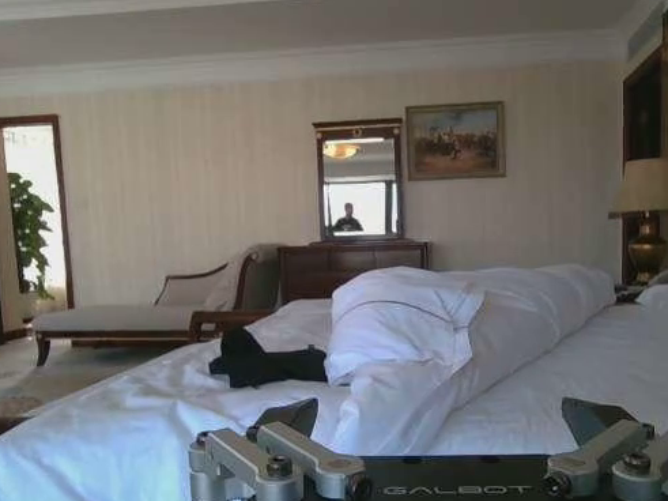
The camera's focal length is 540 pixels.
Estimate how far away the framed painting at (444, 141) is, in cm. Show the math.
Real size ~ 78.1 cm
Endpoints: (408, 143), (503, 139)
Apparent size = sqrt((503 - 408)**2 + (143 - 139)**2) = 95 px
Distance = focal length * real size / apparent size = 540 * 78.1 / 95 = 443.9 cm
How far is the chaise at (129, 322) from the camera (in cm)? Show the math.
Real size ~ 194.6 cm
Endpoints: (38, 353), (278, 274)
Apparent size = sqrt((278 - 38)**2 + (353 - 274)**2) = 253 px
Distance = focal length * real size / apparent size = 540 * 194.6 / 253 = 415.4 cm
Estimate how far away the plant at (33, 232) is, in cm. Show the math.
Real size ~ 112.8 cm
Endpoints: (29, 181), (39, 296)
Apparent size = sqrt((39 - 29)**2 + (296 - 181)**2) = 115 px
Distance = focal length * real size / apparent size = 540 * 112.8 / 115 = 529.7 cm
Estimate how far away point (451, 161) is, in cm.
443.3
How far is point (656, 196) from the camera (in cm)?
295.0
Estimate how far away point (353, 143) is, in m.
4.455
